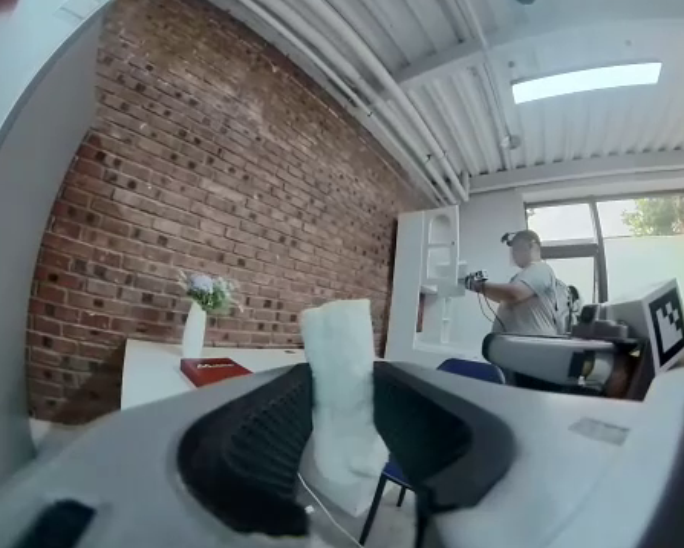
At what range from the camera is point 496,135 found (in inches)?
77.88

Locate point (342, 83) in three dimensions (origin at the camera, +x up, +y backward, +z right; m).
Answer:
(1.319, -1.302, 0.011)

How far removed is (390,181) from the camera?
6.906ft

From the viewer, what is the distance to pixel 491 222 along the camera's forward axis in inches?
100.81

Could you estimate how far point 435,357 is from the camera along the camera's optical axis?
63.43 inches

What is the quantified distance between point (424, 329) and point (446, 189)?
63.87 inches

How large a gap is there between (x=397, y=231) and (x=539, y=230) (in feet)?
6.46

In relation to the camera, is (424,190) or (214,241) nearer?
(214,241)

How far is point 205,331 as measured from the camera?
91.9 centimetres

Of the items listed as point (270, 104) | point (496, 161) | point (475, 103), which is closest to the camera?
point (270, 104)

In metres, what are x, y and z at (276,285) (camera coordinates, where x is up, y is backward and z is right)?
(-0.063, -1.192, -0.347)

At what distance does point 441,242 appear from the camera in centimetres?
178.6

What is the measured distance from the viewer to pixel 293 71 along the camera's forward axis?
1193 millimetres

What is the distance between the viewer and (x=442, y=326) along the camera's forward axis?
226.7 centimetres

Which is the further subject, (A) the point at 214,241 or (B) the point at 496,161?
(B) the point at 496,161

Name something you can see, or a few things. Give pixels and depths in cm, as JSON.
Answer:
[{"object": "white block", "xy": [340, 371], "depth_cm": 10.5}]

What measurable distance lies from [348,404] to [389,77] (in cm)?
181.5

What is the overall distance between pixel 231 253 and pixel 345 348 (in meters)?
1.04
